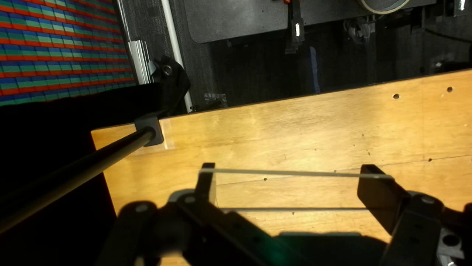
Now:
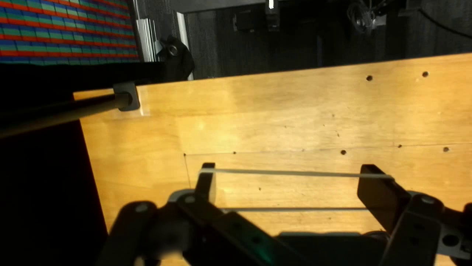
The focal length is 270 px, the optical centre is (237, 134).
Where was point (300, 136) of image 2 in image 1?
[331, 158]
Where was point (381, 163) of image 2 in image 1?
[413, 178]
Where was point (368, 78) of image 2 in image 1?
[394, 96]
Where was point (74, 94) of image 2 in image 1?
[92, 132]
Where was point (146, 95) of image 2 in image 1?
[170, 128]
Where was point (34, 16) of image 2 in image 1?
[32, 50]
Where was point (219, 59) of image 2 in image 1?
[214, 75]
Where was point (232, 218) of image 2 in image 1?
on the gripper
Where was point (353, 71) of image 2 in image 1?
[380, 91]
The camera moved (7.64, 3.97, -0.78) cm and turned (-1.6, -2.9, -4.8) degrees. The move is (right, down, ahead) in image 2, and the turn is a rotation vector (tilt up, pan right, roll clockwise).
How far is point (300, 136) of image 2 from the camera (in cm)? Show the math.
Same point in image 1: (331, 158)
Lens distortion: small
With the camera's turn undone = (331, 158) rotated by (1.6, 2.9, 4.8) degrees = (344, 159)
Parallax in x = 344 - 300 = 44 px
Pixels from centre = 344 - 237 = 107 px
Depth = (focal length * move right - pixels from centre * move ahead) / parallax = (270 * 7.64 - 107 * (-0.78)) / 44 = (2062.8 - (-83.46)) / 44 = 2146.26 / 44 = 48.8 cm
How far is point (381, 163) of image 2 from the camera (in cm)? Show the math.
Same point in image 1: (413, 178)
Lens distortion: small
With the camera's turn undone = (413, 178) rotated by (1.6, 2.9, 4.8) degrees = (428, 187)
Parallax in x = 428 - 381 = 47 px
Pixels from centre = 428 - 237 = 191 px
Depth = (focal length * move right - pixels from centre * move ahead) / parallax = (270 * 7.64 - 191 * (-0.78)) / 47 = (2062.8 - (-148.98)) / 47 = 2211.78 / 47 = 47.1 cm
